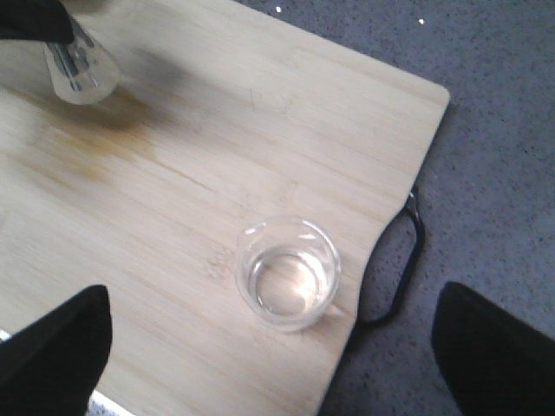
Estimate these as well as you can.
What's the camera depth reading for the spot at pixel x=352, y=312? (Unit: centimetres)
From where the picture was taken, the spot at pixel x=352, y=312 is about 24.4 centimeters away.
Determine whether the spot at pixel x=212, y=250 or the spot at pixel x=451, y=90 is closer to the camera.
Depth-wise, of the spot at pixel x=212, y=250 and the spot at pixel x=451, y=90, the nearer is the spot at pixel x=212, y=250.
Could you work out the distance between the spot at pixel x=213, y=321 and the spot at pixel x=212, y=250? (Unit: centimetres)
Measured point to point, the spot at pixel x=213, y=321 and the spot at pixel x=212, y=250 are 4.2 centimeters apart.
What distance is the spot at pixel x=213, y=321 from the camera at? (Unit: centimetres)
The picture puts the spot at pixel x=213, y=321 at a depth of 24.0 centimeters.
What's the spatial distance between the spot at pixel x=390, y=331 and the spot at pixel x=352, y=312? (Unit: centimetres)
From the spot at pixel x=390, y=331 to the spot at pixel x=352, y=312 it is 3.2 centimeters.
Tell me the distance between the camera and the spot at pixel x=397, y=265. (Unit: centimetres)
The range from the camera to the spot at pixel x=397, y=265 is 27.3 centimeters.
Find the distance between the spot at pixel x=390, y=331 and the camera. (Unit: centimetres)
The distance between the lens and the spot at pixel x=390, y=331 is 25.7 centimeters.
